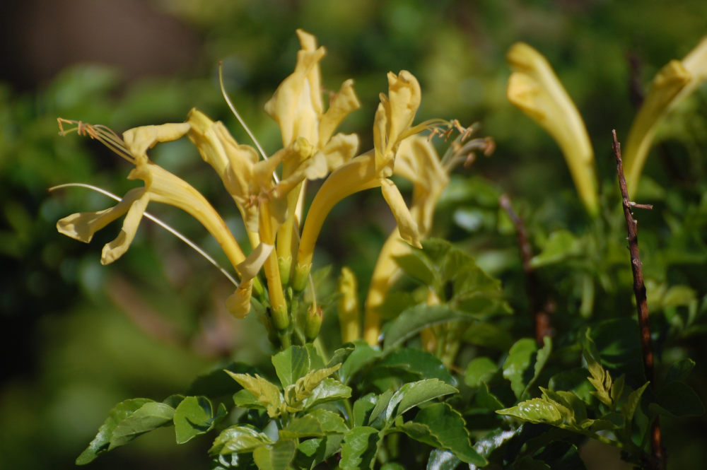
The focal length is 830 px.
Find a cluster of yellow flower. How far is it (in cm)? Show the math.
Position in the image: (286, 185)
Edges: (56, 224), (488, 143)
Size in the image = √((488 - 56)² + (224 - 143)²) = 440 px
Actual size ≈ 9.1 cm
Depth = focal length × actual size / size in the image = 830 × 9.1 / 440 = 17.2 cm
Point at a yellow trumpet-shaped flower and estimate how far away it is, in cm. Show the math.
Position in the image: (369, 170)
Edges: (299, 287), (418, 83)
Size in the image = √((418 - 299)² + (287 - 83)²) = 236 px
Actual size ≈ 4.7 cm
Depth = focal length × actual size / size in the image = 830 × 4.7 / 236 = 16.5 cm
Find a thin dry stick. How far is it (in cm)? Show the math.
Position in the image: (528, 273)
Edges: (507, 195), (542, 343)
Size in the image = √((542 - 507)² + (343 - 195)²) = 152 px
Actual size ≈ 3.9 cm
Depth = focal length × actual size / size in the image = 830 × 3.9 / 152 = 21.3 cm
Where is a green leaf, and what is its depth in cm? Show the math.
Position in the image: (419, 322)
Edges: (385, 334), (470, 314)
Size in the image = √((470 - 385)² + (334 - 314)²) = 87 px
Actual size ≈ 1.9 cm
Depth = focal length × actual size / size in the image = 830 × 1.9 / 87 = 18.1 cm
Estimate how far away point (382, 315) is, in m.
0.198
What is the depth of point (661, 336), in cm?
18.4
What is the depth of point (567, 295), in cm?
22.5
